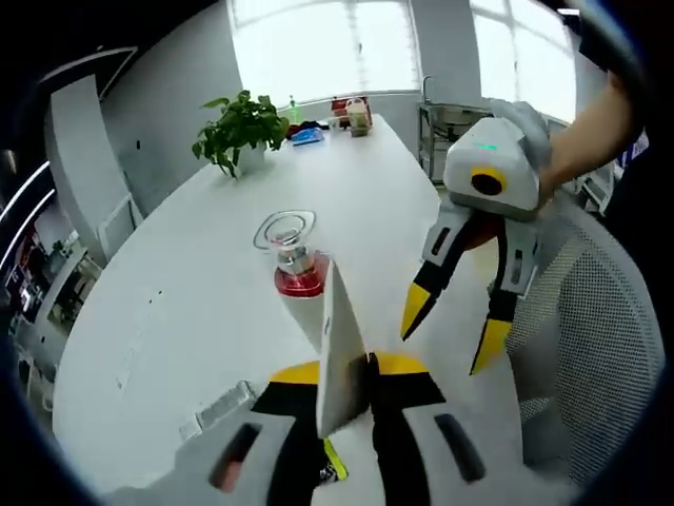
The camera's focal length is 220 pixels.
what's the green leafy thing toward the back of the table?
a potted plant

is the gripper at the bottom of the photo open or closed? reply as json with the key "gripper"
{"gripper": "closed"}

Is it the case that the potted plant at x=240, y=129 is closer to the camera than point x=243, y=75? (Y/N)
Y

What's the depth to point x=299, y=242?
around 0.132 metres

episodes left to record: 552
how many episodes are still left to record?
552 episodes

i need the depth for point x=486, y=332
around 0.131 metres

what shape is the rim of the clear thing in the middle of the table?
round

